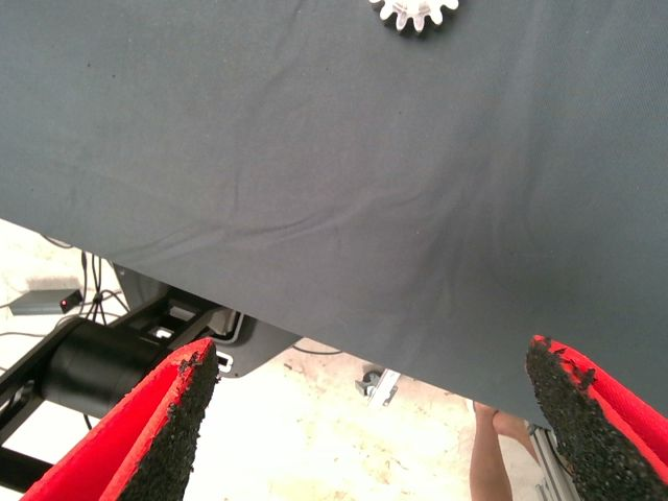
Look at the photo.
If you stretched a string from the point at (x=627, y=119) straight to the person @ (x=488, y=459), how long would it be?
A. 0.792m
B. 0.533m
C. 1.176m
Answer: C. 1.176m
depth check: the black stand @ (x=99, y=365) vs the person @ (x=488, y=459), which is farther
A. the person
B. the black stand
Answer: A. the person
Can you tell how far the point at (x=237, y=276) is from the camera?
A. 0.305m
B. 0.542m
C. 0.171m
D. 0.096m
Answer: A. 0.305m
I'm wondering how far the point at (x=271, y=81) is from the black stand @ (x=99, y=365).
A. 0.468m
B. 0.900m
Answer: A. 0.468m
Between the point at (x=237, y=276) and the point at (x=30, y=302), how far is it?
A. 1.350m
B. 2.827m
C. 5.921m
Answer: A. 1.350m
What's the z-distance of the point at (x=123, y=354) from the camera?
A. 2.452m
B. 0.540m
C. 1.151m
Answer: B. 0.540m
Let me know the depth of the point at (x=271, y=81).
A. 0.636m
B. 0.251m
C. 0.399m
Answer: B. 0.251m
